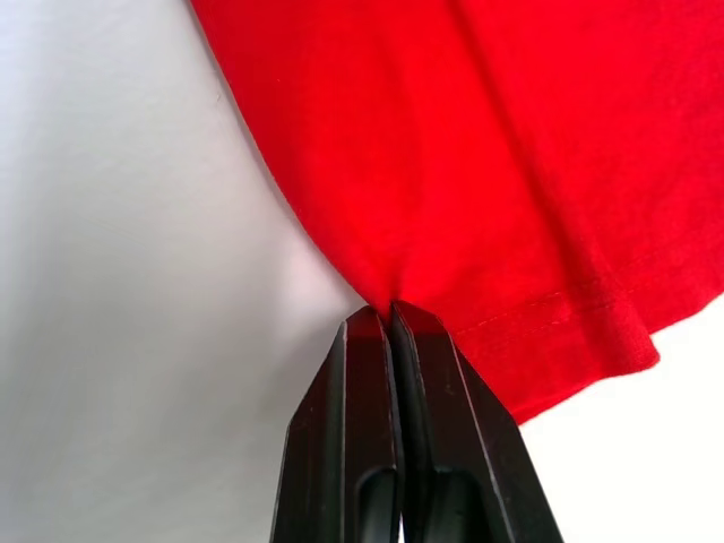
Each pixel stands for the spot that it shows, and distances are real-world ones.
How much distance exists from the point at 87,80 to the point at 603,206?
11.9cm

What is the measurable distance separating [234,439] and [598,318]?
0.280 feet

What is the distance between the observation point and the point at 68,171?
90mm

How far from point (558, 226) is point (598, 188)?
1.6 centimetres

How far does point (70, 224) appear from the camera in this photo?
0.09 m

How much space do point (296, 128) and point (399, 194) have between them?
2.6 centimetres

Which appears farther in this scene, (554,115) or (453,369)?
(554,115)

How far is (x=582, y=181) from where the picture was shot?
0.347 ft

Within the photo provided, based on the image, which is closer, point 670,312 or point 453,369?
point 453,369

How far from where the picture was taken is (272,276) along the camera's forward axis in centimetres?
9.5

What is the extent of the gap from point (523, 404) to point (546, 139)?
0.06 metres

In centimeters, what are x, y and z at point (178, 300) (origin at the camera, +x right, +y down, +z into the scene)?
(-3.8, 0.7, 9.1)

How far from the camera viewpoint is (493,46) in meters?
0.10

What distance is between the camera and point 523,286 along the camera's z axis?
0.334 ft

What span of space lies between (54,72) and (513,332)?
0.368 feet

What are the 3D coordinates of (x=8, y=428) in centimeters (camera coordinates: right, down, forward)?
(-6.6, 3.0, 8.2)

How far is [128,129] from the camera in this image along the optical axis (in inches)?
3.63

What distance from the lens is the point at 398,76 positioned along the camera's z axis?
9.7cm

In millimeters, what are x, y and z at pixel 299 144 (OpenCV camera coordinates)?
(-13, -26, 92)

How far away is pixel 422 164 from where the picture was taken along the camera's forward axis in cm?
9.8
